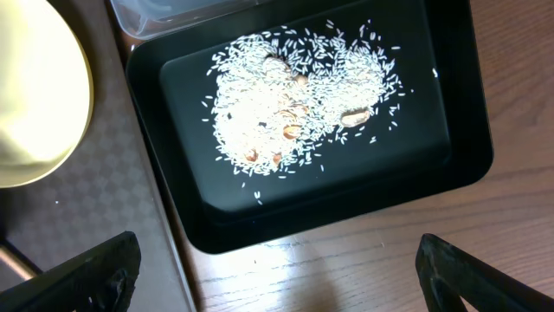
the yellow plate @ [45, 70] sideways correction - 21.1 cm to the left
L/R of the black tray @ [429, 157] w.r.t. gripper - Right
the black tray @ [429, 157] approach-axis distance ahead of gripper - 17.6 cm
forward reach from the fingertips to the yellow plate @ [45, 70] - 19.1 cm
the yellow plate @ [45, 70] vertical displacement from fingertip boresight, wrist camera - 3.5 cm up
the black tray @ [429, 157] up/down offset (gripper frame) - 4.4 cm down
